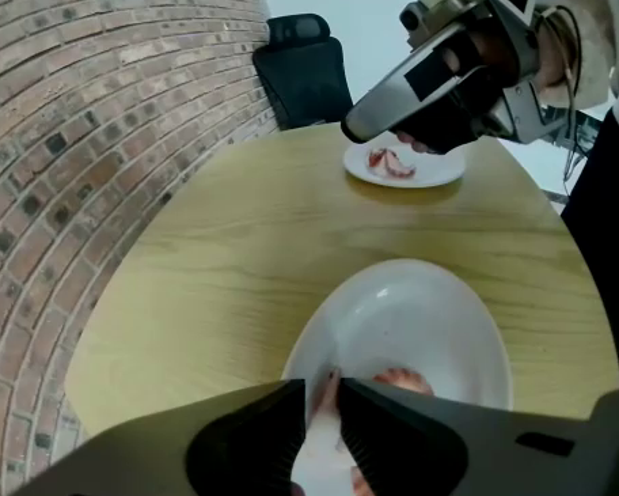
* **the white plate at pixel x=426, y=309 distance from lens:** 4.5 inches
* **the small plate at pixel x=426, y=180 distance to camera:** 8.0 inches
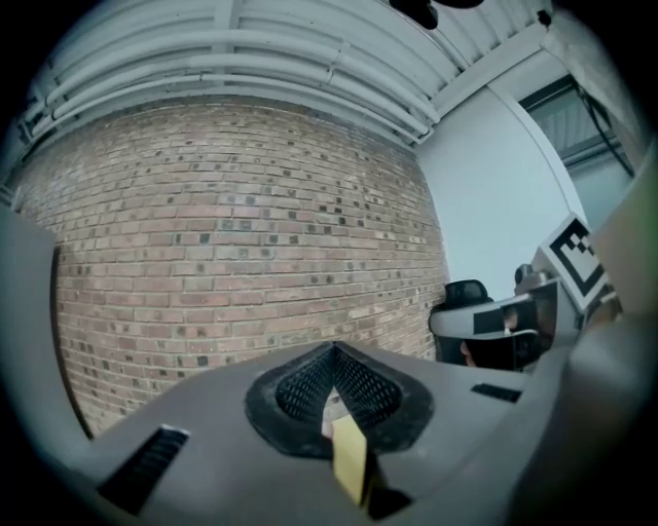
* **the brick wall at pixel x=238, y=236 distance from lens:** 22.3 inches
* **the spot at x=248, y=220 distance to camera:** 23.4 inches
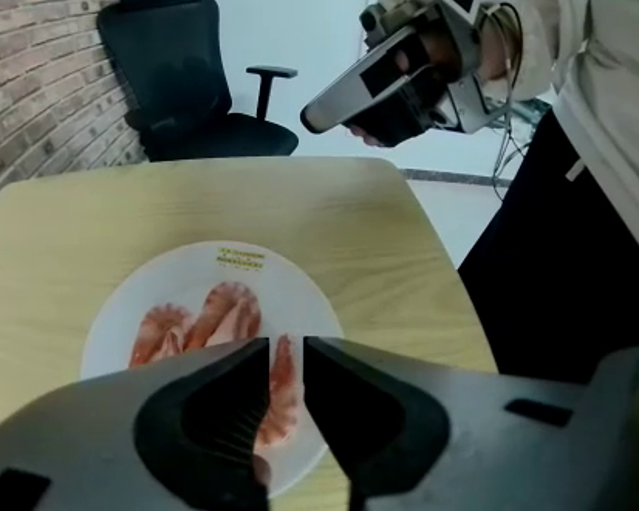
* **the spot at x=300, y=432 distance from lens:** 4.1 inches
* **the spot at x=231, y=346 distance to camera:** 4.0 inches
